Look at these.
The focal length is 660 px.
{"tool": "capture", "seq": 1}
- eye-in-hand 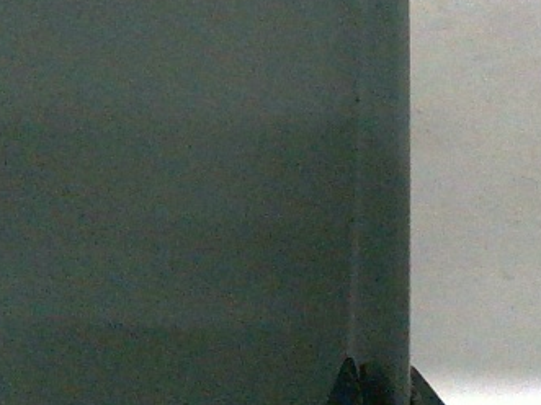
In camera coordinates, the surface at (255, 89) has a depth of 14 centimetres.
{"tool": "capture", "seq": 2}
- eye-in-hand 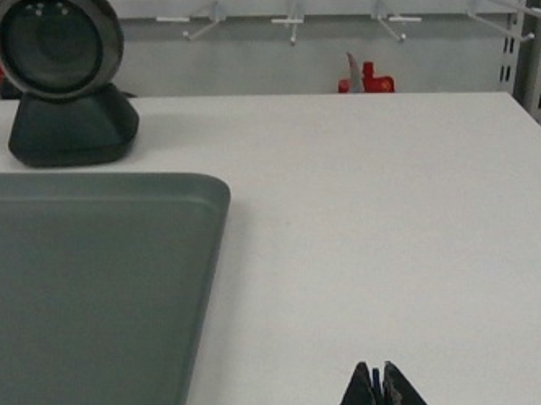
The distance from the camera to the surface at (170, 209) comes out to 46 centimetres.
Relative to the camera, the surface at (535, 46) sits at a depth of 114 centimetres.
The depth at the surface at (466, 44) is 114 centimetres.
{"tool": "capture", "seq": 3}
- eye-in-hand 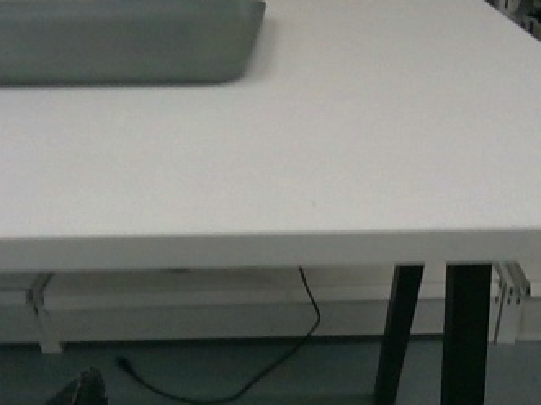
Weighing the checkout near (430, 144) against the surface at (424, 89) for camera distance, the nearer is the checkout near (430, 144).
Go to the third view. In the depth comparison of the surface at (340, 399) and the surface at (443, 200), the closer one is the surface at (443, 200).
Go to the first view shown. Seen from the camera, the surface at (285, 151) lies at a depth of 13 centimetres.
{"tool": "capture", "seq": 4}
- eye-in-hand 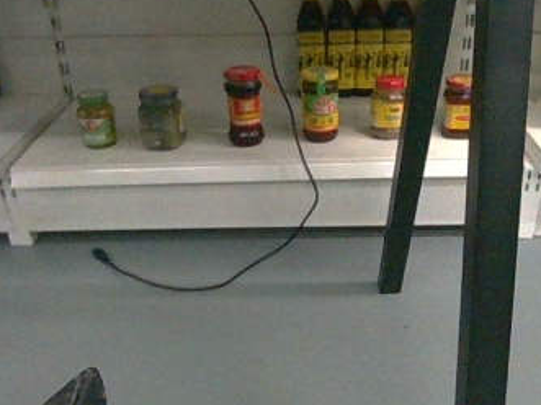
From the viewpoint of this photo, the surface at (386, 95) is 120 centimetres away.
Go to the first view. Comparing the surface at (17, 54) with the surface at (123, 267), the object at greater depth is the surface at (17, 54).
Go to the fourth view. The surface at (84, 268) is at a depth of 119 centimetres.
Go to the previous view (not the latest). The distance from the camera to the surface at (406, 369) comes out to 130 centimetres.
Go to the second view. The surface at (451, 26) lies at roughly 113 centimetres from the camera.
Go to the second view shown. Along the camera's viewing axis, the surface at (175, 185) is 47 centimetres out.
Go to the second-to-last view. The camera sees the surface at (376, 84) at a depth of 57 centimetres.
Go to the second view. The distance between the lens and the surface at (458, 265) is 39 centimetres.
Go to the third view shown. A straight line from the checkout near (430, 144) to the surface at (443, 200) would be 8 centimetres long.
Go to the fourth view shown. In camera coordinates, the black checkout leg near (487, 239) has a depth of 53 centimetres.
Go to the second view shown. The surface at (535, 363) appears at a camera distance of 31 centimetres.
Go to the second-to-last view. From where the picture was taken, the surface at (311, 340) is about 139 centimetres away.
